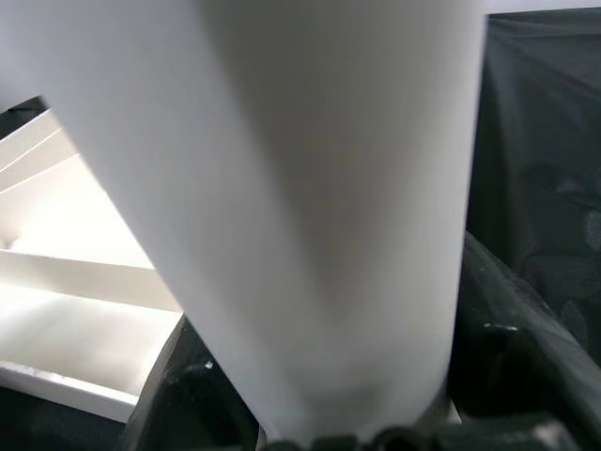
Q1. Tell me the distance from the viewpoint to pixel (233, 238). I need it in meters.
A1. 0.054m.

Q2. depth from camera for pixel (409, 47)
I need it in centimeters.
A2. 4.4cm.

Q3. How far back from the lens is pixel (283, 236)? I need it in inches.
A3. 2.1in.

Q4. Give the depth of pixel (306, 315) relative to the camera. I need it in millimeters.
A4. 61mm.

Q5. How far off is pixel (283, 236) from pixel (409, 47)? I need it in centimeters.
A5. 2.9cm.

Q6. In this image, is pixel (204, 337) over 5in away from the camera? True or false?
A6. False.

